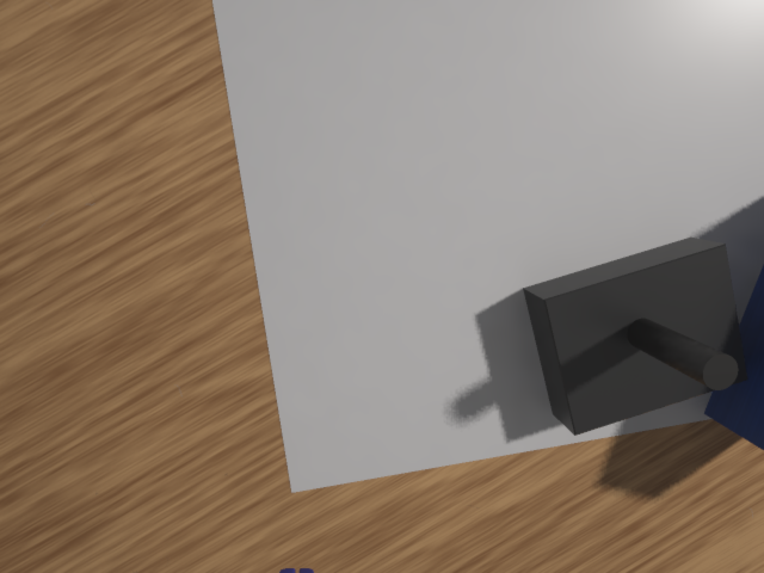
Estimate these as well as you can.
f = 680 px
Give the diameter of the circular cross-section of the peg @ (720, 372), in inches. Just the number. 0.5
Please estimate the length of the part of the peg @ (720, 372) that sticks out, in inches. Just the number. 1.9
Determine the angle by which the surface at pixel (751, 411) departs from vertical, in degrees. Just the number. 0
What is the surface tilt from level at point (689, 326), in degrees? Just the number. 0
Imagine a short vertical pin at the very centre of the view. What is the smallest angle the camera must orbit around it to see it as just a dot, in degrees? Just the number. 13
